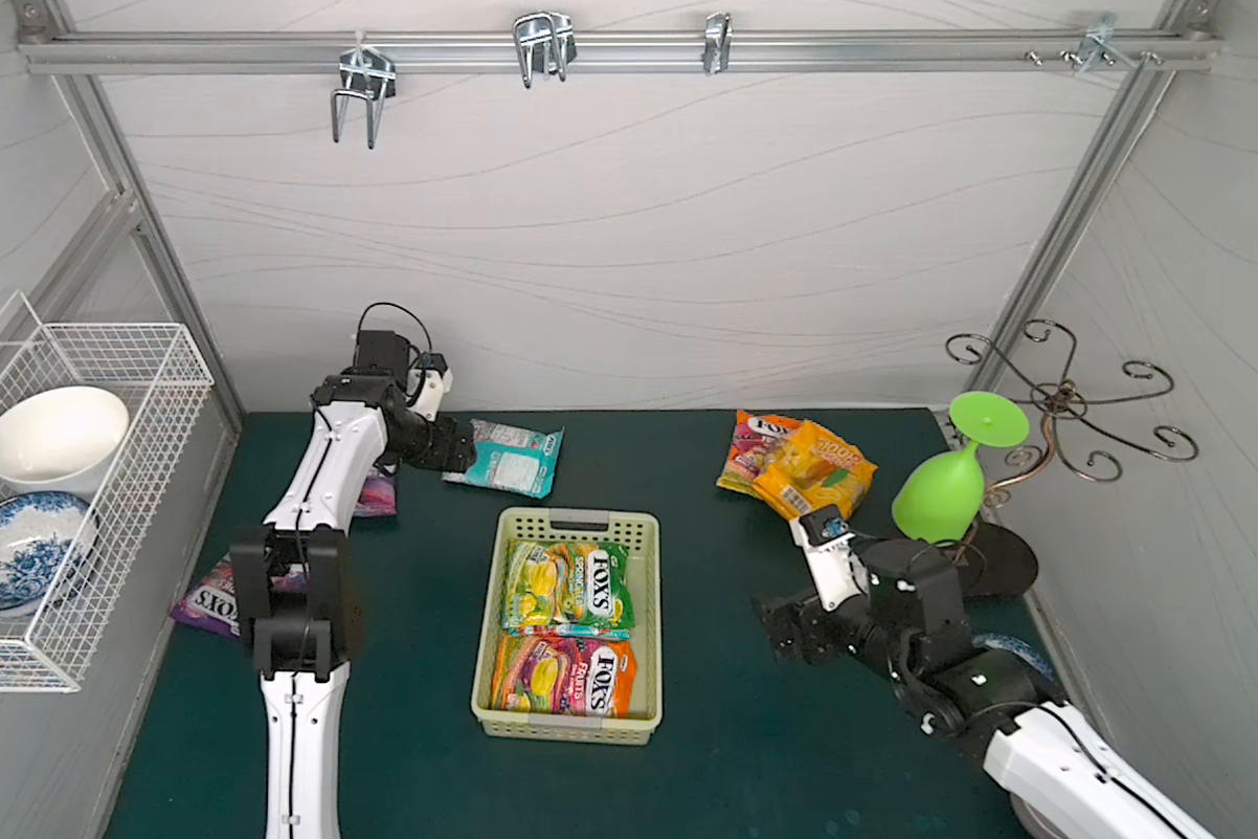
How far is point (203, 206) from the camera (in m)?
0.989
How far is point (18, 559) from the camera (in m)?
0.665
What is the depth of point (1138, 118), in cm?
89.1
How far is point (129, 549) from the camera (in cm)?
67.4
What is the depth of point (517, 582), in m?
0.992
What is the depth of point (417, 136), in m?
0.920
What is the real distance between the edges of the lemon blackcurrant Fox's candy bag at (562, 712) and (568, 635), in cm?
9.2
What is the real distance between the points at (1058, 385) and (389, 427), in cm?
71.2
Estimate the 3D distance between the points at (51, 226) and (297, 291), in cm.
30.8
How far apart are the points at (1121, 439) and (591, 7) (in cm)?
70.7
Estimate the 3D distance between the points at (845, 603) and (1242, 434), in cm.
46.2
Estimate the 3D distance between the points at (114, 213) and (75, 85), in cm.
13.5
